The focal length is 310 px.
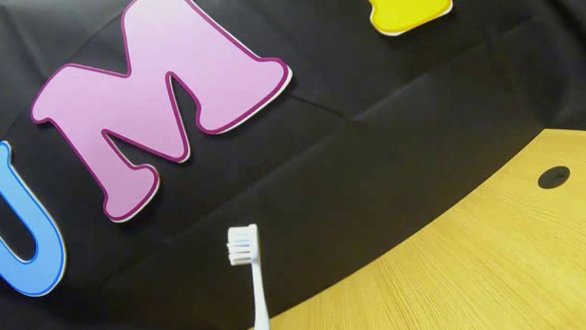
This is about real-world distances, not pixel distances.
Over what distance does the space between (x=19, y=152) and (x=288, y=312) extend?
1.969 ft

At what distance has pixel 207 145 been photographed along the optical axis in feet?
1.327

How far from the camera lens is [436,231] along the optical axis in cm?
41.5

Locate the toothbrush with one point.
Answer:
(259, 309)

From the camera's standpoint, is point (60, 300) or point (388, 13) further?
point (60, 300)

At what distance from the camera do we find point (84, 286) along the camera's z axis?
438 millimetres

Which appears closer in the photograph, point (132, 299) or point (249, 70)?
point (249, 70)

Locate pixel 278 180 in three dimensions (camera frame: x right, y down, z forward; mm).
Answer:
(-19, 23, 417)

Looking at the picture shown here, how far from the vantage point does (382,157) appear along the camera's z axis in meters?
0.415

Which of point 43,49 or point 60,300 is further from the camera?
point 60,300

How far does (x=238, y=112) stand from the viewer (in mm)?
398

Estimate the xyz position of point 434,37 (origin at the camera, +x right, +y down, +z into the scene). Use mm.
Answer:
(214, -222, 384)

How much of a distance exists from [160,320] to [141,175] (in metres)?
0.332

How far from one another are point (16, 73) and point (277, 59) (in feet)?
1.651

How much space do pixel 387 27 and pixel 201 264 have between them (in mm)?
498

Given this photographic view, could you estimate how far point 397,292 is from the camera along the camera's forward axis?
0.346m

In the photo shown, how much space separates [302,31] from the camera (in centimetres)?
38.7

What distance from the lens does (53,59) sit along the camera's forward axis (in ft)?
1.262
